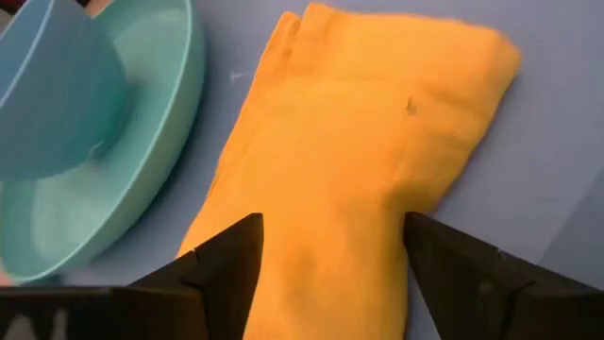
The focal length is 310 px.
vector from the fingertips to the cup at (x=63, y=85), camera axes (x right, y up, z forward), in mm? (-165, 74, 85)
